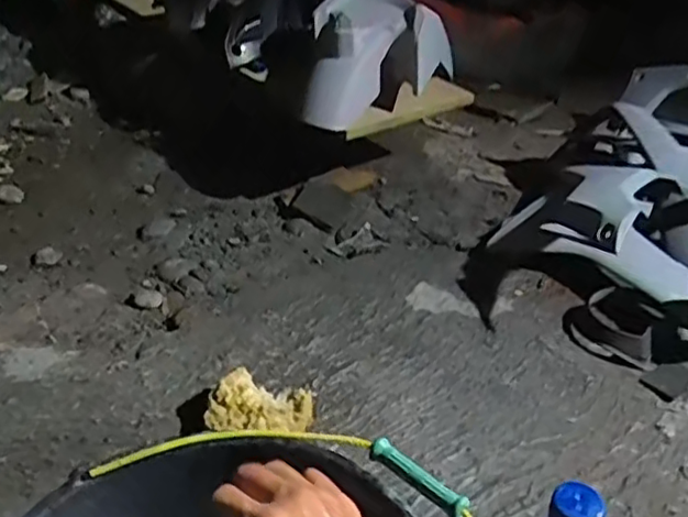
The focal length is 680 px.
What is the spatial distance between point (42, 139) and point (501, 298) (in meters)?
1.017

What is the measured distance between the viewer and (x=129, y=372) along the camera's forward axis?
0.835 meters

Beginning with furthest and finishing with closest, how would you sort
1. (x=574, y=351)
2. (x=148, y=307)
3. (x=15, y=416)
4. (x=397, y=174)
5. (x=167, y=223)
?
(x=397, y=174)
(x=167, y=223)
(x=148, y=307)
(x=574, y=351)
(x=15, y=416)

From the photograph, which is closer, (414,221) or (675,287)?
(675,287)

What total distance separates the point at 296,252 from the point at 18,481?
0.589m

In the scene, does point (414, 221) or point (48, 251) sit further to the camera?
point (414, 221)

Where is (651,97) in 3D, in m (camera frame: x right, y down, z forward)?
(0.742, -0.389, 1.650)

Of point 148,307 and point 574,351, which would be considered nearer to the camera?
point 574,351

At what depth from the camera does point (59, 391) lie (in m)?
0.801

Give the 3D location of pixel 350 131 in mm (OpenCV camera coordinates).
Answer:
(11, -234, 1262)

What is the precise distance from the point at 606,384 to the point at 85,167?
1.046 meters

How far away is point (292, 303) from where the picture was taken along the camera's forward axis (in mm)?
981

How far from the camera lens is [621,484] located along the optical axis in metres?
0.712

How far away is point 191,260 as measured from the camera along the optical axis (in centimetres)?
111.8

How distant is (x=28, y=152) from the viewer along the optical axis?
1.403 metres

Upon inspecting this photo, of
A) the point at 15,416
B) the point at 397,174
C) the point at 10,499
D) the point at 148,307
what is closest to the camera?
the point at 10,499

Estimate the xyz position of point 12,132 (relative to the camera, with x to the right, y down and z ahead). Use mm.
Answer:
(-701, -266, 1446)

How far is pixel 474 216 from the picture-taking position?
1.296 meters

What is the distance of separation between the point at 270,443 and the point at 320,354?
398mm

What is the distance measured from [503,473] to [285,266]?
1.708 ft

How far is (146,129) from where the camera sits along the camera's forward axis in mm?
1494

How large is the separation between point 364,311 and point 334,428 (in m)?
0.223

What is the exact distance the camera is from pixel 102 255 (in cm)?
112.6
